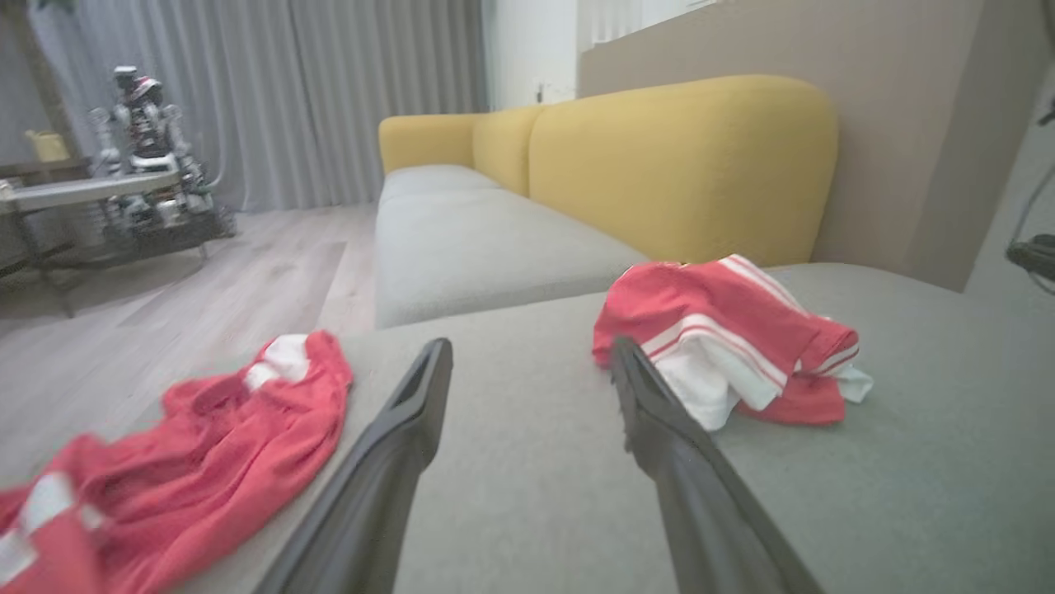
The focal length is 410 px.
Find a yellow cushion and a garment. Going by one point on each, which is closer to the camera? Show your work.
Yellow cushion: at (504, 126), depth ≈ 190.7 cm
Garment: at (748, 355), depth ≈ 29.6 cm
Comparison: 29.6 < 190.7
Closer: garment
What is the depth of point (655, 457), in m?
0.078
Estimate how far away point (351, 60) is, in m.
3.043
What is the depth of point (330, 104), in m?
3.099
